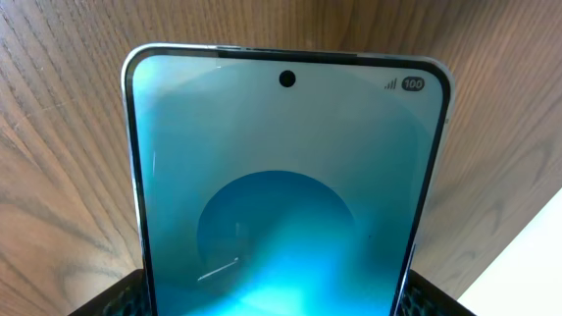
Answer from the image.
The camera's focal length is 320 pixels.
Prompt: The phone @ (277, 197) — depth (inches)? Reply in plain English.
Response: The camera sees the phone @ (277, 197) at a depth of 3 inches.

Prompt: Given the wrist camera frame, should the end effector be moved up or down to point directly at the phone @ (277, 197)? Reply in plain English.
Response: In the camera picture, the vertical way to aim at the phone @ (277, 197) is up.

